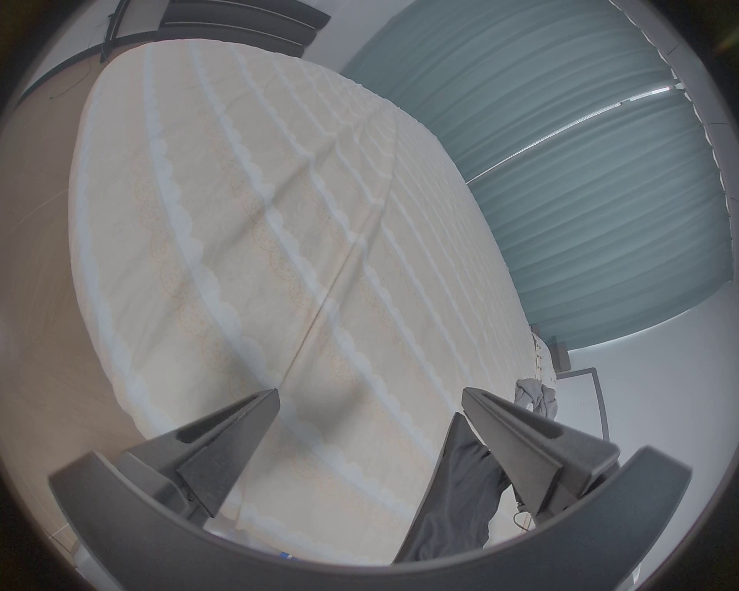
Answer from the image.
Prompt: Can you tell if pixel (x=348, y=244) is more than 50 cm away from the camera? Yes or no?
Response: no

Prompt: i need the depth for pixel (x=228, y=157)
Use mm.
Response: 139 mm

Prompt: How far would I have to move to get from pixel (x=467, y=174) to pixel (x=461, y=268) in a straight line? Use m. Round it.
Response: 1.31 m

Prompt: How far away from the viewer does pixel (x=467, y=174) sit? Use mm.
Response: 1273 mm

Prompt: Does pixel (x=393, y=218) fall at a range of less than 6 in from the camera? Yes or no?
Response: no

